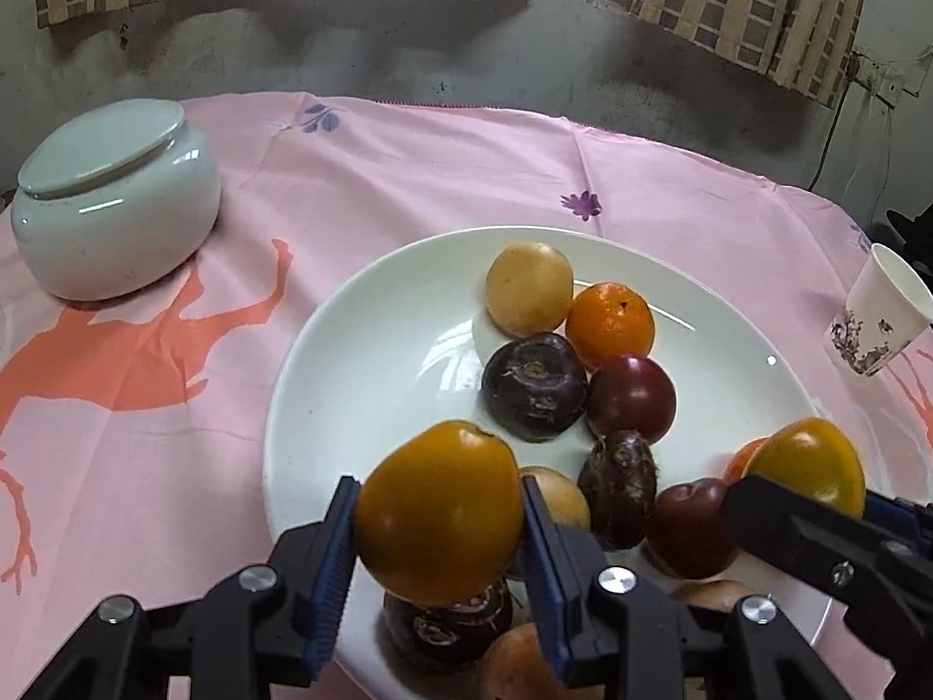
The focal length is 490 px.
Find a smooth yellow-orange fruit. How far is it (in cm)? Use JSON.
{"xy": [437, 520], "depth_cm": 9.2}
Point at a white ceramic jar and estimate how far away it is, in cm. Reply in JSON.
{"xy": [117, 199], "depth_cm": 19.7}
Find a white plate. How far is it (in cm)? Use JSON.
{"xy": [389, 359], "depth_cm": 21.3}
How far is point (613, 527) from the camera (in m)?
0.155
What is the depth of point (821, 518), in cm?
7.8
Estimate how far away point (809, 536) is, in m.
0.076
